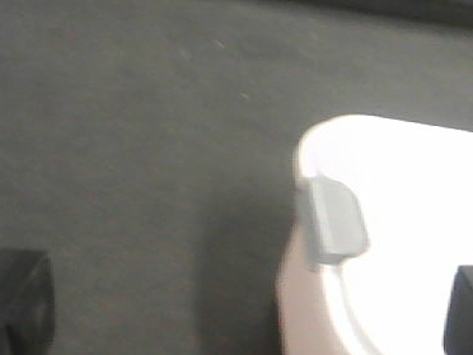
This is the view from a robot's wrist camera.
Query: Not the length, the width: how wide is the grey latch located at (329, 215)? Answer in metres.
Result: 0.036 metres
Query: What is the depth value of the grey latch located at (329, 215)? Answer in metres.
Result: 0.357 metres
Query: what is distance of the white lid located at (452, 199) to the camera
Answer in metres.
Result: 0.404 metres
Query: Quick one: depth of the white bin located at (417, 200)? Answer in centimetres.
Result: 39.7 centimetres
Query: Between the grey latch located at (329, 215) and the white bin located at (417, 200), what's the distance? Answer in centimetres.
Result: 7.3 centimetres
